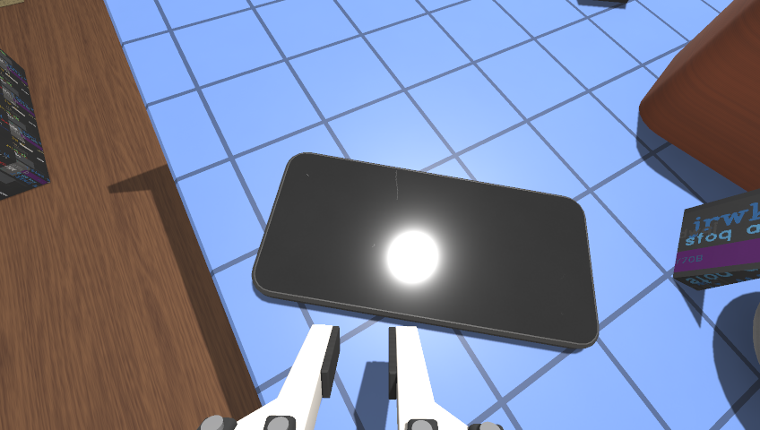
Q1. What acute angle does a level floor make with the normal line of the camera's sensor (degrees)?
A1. 65

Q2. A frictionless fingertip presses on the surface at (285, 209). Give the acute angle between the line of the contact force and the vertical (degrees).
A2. 0

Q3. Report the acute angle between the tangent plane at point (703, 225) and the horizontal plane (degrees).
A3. 78

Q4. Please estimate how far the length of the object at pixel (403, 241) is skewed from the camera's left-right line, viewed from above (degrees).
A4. 9

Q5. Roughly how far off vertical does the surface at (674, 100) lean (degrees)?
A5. 0

